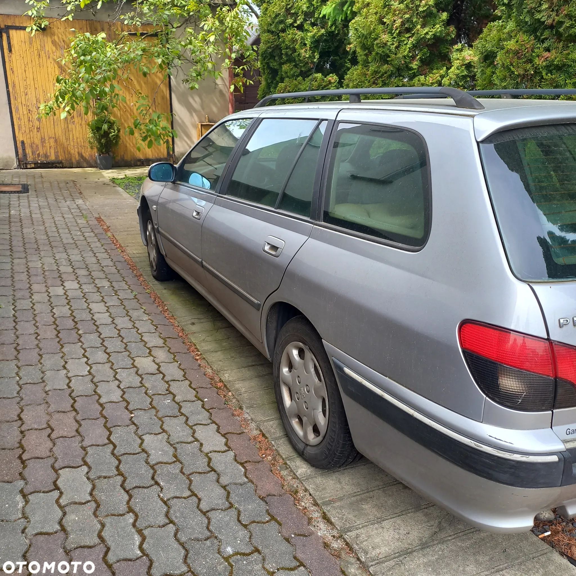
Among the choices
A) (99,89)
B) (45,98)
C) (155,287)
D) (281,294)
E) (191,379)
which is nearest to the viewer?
(281,294)

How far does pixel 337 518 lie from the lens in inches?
97.7

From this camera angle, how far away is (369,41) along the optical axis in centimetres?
672

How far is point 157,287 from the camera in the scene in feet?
18.4

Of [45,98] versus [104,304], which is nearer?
[104,304]

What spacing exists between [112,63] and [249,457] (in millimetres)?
7704

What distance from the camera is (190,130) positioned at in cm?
1359

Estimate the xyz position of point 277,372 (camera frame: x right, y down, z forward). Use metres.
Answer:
(-0.06, 0.47, 3.07)

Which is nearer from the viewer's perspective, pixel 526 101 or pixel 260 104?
pixel 526 101

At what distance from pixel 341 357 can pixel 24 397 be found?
2.15 meters

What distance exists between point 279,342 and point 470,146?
1464mm

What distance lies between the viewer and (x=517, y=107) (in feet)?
6.82

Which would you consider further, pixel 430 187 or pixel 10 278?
pixel 10 278

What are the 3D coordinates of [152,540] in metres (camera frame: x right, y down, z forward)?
(-0.57, 1.06, 2.32)

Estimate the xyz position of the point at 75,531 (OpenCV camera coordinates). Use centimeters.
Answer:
(-90, 103, 235)

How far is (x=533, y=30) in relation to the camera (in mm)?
4812

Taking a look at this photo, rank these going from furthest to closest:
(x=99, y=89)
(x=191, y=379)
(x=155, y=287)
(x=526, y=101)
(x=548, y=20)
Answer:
(x=99, y=89), (x=155, y=287), (x=548, y=20), (x=191, y=379), (x=526, y=101)

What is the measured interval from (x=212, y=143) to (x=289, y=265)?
1.95 metres

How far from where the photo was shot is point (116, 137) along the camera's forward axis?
42.3ft

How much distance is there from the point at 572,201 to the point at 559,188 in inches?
2.4

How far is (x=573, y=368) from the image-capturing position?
1.74 meters

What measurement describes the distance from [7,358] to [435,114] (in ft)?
10.9

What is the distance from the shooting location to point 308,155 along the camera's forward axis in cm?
293
